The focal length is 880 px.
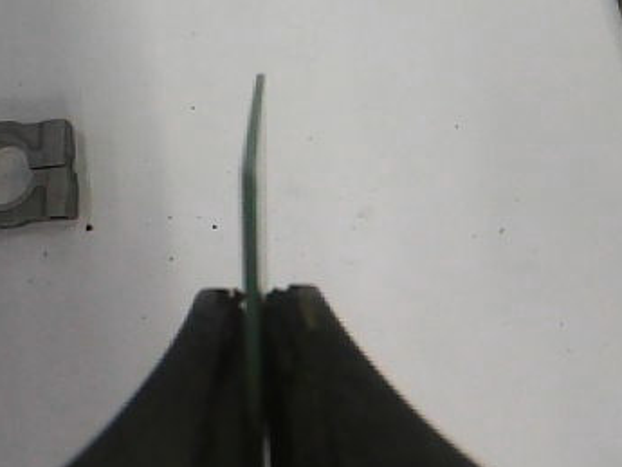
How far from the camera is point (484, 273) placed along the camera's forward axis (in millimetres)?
322

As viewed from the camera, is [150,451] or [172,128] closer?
[150,451]

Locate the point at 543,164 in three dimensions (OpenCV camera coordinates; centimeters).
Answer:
(8.4, -2.5, 32.7)

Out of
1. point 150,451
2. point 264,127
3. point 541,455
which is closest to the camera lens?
point 150,451

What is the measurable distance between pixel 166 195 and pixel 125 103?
4.1cm

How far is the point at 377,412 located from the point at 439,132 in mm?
251

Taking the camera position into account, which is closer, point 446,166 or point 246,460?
point 246,460

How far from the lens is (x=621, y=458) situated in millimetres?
310

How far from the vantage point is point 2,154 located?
0.333 meters

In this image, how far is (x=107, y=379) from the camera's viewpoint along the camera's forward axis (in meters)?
0.322

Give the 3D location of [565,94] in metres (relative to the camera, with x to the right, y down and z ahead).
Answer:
(0.094, -0.052, 0.331)

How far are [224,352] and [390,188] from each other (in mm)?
230

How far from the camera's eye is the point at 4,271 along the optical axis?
330mm

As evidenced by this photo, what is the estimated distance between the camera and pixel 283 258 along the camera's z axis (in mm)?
326

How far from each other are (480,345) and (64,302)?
0.495 ft

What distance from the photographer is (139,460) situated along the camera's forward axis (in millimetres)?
79

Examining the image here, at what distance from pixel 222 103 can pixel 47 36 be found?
0.078m

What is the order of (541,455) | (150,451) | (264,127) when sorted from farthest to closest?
1. (264,127)
2. (541,455)
3. (150,451)

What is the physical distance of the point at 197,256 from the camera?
0.328 m

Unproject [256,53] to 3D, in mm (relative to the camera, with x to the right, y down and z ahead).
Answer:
(-21, -70, 340)

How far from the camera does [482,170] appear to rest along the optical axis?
0.328m

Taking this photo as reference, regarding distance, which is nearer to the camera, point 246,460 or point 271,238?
point 246,460

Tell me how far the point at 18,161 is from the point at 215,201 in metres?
0.078
